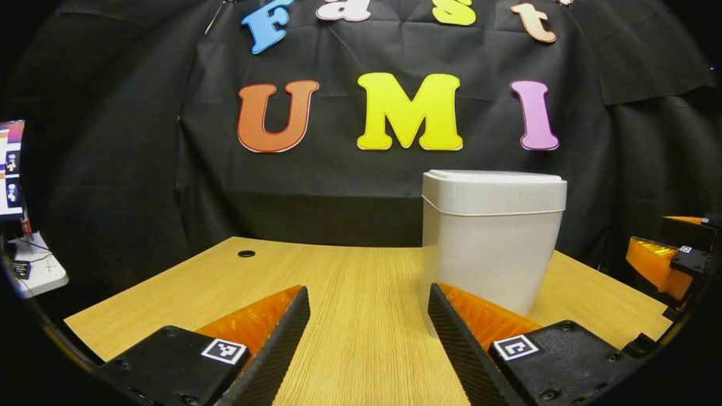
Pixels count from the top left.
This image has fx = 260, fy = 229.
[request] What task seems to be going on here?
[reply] A gripper is open over a table, perhaps about to handle something on it, but the exact task isn't clear.
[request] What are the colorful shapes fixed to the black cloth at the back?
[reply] They are letters, including a large U, M and I.
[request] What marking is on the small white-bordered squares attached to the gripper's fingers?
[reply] A black-and-white blocky marker pattern
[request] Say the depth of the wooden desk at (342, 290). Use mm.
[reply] 456 mm.
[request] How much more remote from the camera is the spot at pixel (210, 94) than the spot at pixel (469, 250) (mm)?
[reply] 407 mm.
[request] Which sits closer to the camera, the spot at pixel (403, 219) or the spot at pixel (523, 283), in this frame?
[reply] The spot at pixel (523, 283).
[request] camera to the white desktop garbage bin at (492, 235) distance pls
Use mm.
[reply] 249 mm.
